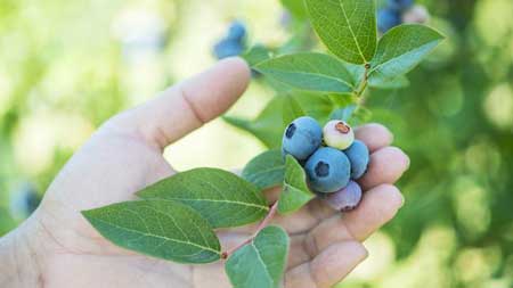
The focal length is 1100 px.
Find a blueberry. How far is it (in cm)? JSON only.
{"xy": [327, 170], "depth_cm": 45.1}
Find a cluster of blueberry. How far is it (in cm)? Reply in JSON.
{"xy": [328, 159], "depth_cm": 45.0}
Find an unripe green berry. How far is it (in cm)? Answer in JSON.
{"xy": [338, 134], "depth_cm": 45.5}
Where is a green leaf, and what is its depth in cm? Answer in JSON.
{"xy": [157, 230], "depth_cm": 45.0}
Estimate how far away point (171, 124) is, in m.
0.574
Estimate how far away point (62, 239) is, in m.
0.535
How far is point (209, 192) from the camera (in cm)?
46.9
